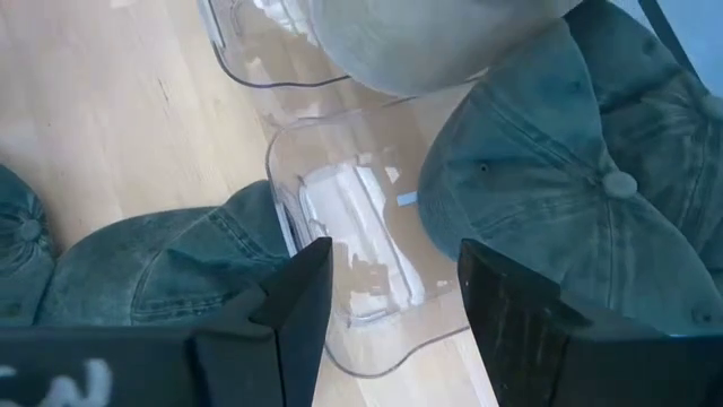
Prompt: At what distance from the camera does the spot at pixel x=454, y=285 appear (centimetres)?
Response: 33.8 cm

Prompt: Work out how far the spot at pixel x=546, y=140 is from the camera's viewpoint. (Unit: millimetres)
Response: 204 mm

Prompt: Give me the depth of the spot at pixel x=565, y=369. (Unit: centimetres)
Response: 6.0 cm

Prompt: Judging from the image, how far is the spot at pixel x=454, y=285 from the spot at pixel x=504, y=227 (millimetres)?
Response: 149 mm

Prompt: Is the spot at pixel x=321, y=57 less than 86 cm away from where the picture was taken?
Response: yes

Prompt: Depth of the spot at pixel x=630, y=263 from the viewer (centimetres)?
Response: 18.9 cm

